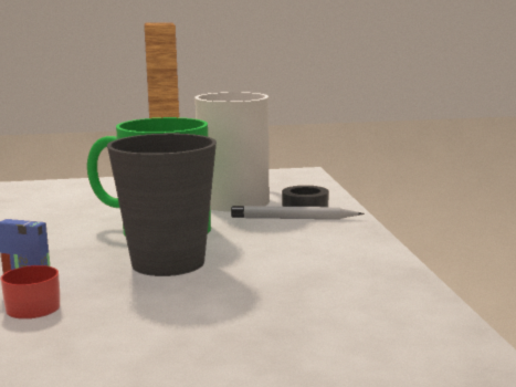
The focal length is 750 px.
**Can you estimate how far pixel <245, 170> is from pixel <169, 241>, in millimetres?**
About 196 millimeters.

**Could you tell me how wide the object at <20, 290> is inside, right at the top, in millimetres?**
About 37 millimeters.

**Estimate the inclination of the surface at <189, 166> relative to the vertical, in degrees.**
About 7°.

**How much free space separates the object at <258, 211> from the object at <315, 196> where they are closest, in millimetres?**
About 6 millimeters.

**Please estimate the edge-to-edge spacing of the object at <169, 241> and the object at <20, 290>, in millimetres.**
About 70 millimeters.

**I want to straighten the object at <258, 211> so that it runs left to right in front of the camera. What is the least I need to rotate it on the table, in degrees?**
About 6°.

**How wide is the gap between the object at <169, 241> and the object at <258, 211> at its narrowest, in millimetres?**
About 102 millimeters.

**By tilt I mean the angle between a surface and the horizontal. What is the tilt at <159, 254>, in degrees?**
About 83°.

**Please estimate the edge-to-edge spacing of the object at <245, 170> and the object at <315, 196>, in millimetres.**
About 18 millimeters.

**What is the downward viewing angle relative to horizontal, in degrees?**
About 15°.

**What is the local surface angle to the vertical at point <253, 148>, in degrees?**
About 0°.

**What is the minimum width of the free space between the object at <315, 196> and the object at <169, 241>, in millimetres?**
About 144 millimeters.

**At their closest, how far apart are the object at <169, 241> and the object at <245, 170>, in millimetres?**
About 115 millimeters.

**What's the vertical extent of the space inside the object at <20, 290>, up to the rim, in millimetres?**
About 21 millimeters.

